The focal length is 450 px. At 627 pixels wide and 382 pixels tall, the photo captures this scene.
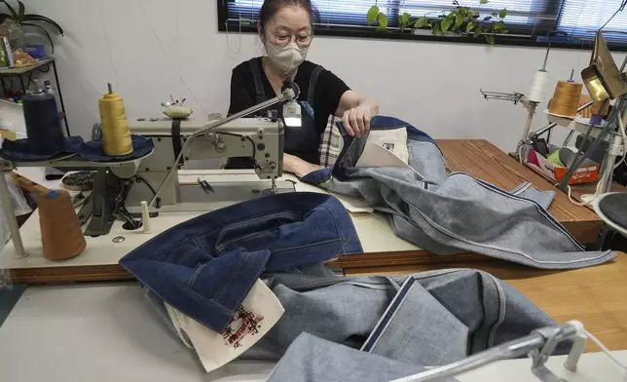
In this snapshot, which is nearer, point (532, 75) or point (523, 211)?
point (523, 211)

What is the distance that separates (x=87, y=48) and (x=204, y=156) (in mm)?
1524

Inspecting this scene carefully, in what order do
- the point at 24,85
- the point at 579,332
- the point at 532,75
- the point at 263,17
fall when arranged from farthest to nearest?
1. the point at 532,75
2. the point at 24,85
3. the point at 263,17
4. the point at 579,332

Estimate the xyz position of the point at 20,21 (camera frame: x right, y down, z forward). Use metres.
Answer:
(-1.39, -0.81, 2.12)

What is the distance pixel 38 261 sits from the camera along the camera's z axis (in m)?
0.98

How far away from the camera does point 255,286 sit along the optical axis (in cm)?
84

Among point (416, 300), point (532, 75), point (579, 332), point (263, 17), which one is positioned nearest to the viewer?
point (579, 332)

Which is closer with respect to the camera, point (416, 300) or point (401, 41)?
point (416, 300)

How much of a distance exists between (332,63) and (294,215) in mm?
1672

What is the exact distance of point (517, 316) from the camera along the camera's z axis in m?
0.84

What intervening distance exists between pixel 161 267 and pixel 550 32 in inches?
109

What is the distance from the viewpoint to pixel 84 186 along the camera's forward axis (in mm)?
1300

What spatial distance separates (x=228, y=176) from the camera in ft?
4.71

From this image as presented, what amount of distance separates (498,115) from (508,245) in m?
1.99

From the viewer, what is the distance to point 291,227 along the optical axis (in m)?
0.97

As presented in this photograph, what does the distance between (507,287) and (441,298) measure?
128mm

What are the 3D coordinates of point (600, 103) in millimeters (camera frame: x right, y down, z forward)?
(945, -287, 1469)

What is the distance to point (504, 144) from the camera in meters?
2.96

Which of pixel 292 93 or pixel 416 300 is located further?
pixel 292 93

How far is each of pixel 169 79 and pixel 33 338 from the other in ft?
6.08

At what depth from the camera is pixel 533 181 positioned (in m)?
1.57

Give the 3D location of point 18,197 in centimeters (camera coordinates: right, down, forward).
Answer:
(-101, 2, 152)

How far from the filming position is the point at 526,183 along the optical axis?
1.46 m
